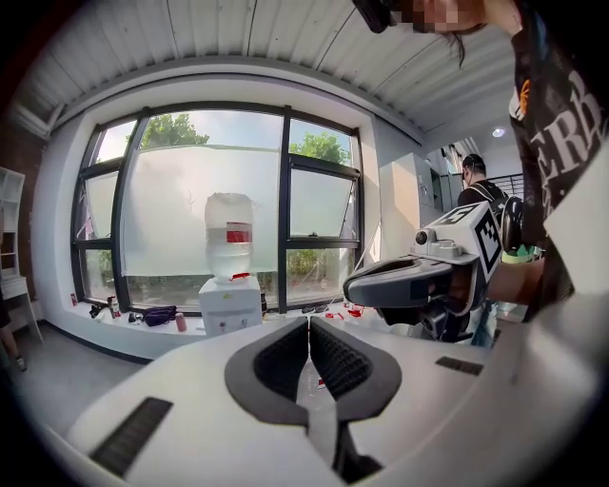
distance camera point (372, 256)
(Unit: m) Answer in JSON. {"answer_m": 1.51}
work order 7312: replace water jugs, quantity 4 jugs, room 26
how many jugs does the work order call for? 4 jugs
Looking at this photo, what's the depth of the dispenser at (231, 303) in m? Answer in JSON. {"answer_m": 0.63}
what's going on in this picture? a gripper's dark jaws point across a white surface toward a water dispenser by a big window, with another gripper device and a couple of people off to the right.
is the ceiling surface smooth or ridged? ridged
